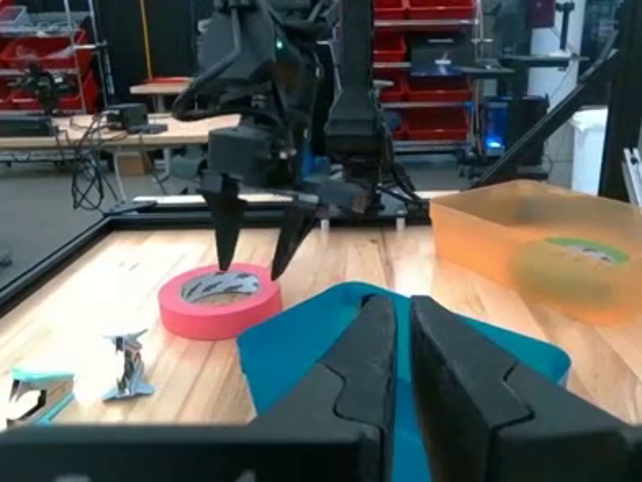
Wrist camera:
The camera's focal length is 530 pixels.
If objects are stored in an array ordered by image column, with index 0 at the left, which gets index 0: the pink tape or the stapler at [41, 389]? The stapler.
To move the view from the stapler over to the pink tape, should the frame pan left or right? Right.
